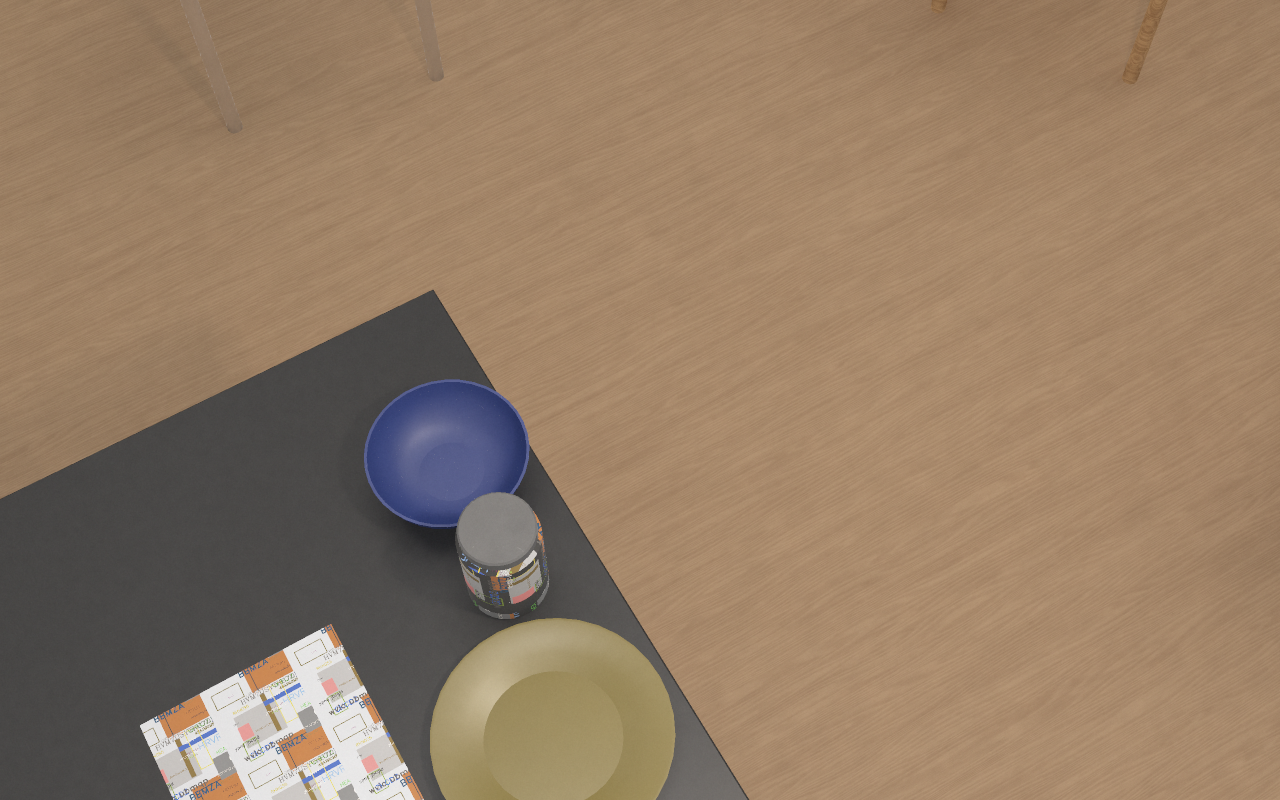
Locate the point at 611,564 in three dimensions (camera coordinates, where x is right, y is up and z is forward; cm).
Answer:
(-4.5, -25.9, 264.0)

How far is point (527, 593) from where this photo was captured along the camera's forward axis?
5.467 ft

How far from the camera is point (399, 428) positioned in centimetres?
179.3

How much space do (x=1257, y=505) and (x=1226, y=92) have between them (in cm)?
83.8

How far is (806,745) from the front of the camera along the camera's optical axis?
2.496m

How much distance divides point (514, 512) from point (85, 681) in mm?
476

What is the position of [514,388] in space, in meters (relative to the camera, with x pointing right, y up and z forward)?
(-0.209, 0.019, 2.794)

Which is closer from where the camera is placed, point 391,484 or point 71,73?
point 391,484

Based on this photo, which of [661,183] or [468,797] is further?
[661,183]

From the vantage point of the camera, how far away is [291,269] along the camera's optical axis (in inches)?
114.68

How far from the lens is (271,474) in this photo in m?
1.795

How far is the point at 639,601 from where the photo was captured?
2.609 m

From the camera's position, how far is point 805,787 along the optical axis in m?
2.466

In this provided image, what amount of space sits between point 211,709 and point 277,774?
0.098m

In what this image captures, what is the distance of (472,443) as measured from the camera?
1.804 metres

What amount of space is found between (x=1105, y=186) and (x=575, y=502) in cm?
111.4

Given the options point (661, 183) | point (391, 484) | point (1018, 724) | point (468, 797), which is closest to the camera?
point (468, 797)
